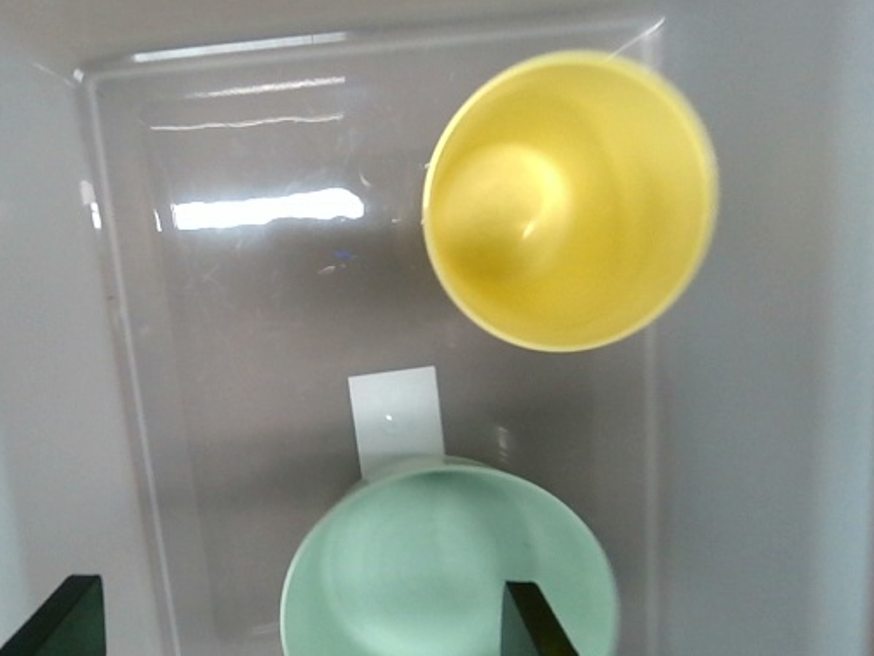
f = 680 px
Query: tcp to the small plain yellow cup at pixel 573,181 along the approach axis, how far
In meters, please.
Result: 0.087 m forward.
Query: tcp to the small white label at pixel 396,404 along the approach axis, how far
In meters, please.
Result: 0.115 m forward.
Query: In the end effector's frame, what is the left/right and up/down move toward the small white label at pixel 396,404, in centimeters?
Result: To line the gripper up with the small white label at pixel 396,404 in its own frame, it should move 3.0 cm to the right and 3.6 cm up.
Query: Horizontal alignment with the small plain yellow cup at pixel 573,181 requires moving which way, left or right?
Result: Right, that's it.
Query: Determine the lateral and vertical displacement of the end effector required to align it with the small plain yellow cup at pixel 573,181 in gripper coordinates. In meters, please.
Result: Move the gripper 0.091 m to the right and 0.120 m up.
